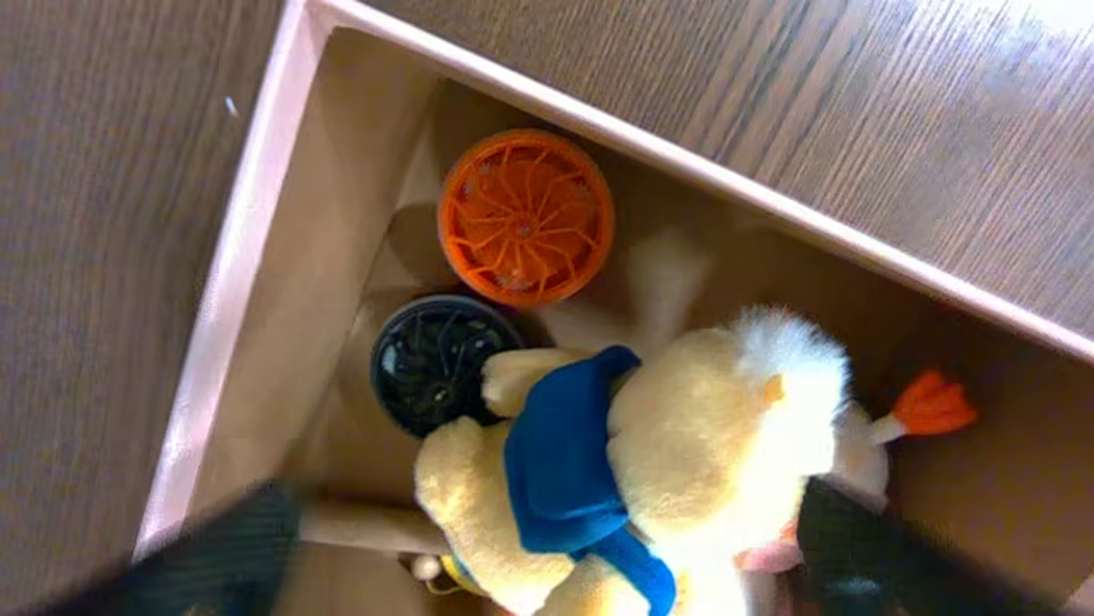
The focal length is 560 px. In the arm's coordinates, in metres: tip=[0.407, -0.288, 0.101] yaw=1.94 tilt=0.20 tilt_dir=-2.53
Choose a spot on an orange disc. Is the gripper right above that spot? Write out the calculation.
Orange disc: pixel (525, 216)
Going straight down, the gripper lands at: (555, 395)
Gap right in the image ≈ -0.010 m
Gap up in the image ≈ 0.040 m
Image right, in the arm's axes = (cos(yaw), sin(yaw)) = (cos(1.94), sin(1.94)) = (-0.361, 0.933)
Image up, in the arm's axes = (-sin(yaw), cos(yaw)) = (-0.933, -0.361)
Move = gap right × image right + gap up × image up = -0.010 × (-0.361, 0.933) + 0.040 × (-0.933, -0.361) = (-0.034, -0.024) m
New position = tip + move = (0.407, -0.288) + (-0.034, -0.024) = (0.373, -0.312) m
Length of the move = √((-0.034)² + (-0.024)²) = 0.042 m
Lined up (within 0.02 m)? 0.042 ≥ 0.02, so no
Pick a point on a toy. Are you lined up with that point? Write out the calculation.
Toy: pixel (599, 502)
Going straight down, the gripper lands at: (555, 395)
Gap right in the image ≈ 0.011 m
Gap up in the image ≈ -0.018 m
Image right, in the arm's axes = (cos(yaw), sin(yaw)) = (cos(1.94), sin(1.94)) = (-0.361, 0.933)
Image up, in the arm's axes = (-sin(yaw), cos(yaw)) = (-0.933, -0.361)
Move = gap right × image right + gap up × image up = 0.011 × (-0.361, 0.933) + (-0.018) × (-0.933, -0.361) = (0.013, 0.017) m
New position = tip + move = (0.407, -0.288) + (0.013, 0.017) = (0.420, -0.271) m
Length of the move = √(0.013² + 0.017²) = 0.021 m
Lined up (within 0.02 m)? 0.021 ≥ 0.02, so no
